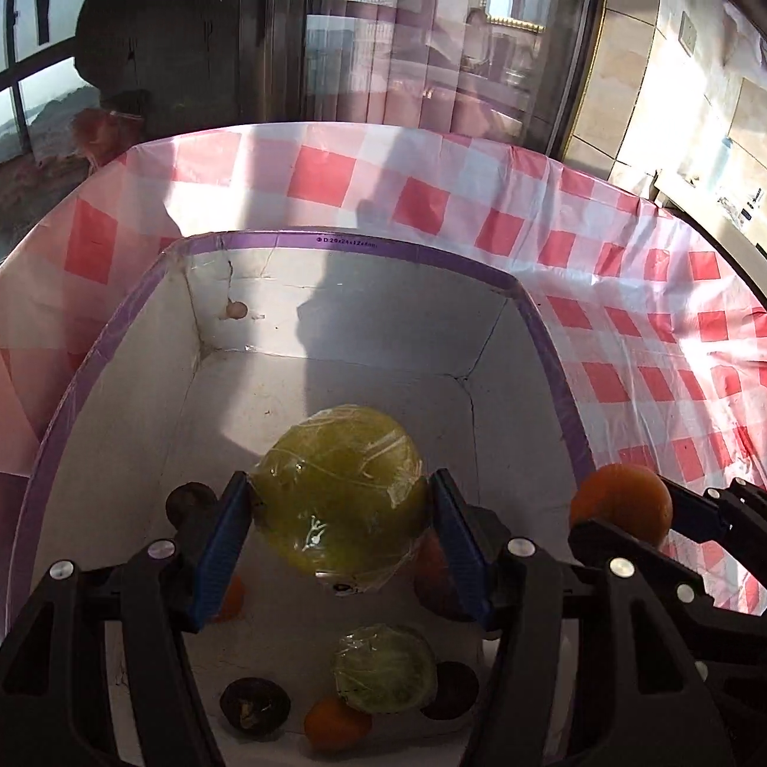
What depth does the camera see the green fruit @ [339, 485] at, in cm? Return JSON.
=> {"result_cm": 9.6}
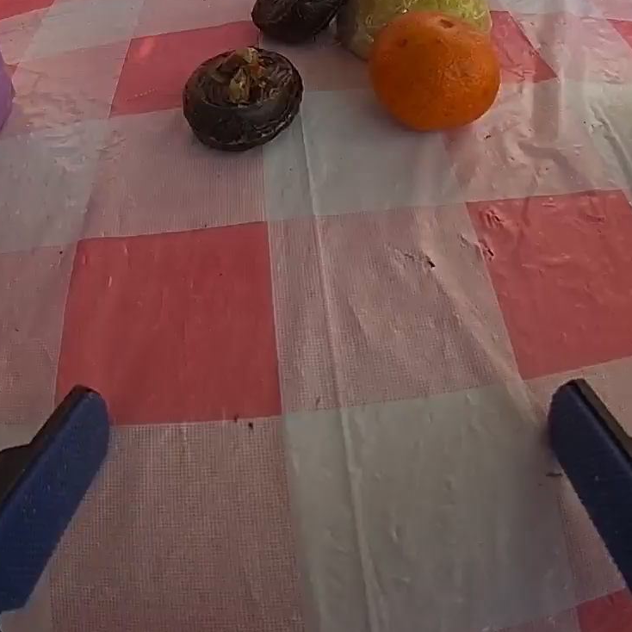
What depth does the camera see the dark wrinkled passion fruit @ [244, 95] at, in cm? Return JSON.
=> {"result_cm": 15.0}
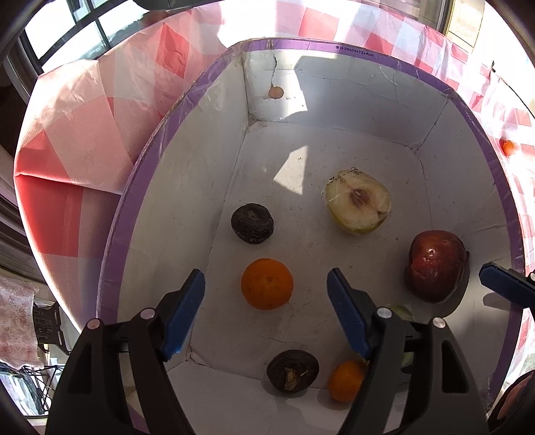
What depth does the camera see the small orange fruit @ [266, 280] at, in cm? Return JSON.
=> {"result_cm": 14.9}
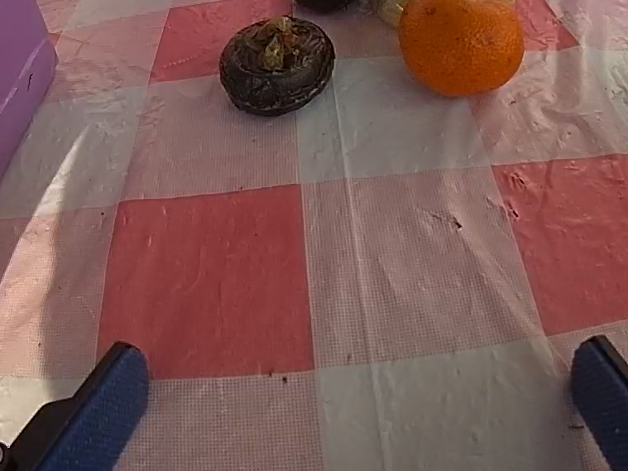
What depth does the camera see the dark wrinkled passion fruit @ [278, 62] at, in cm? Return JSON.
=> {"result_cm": 15.0}
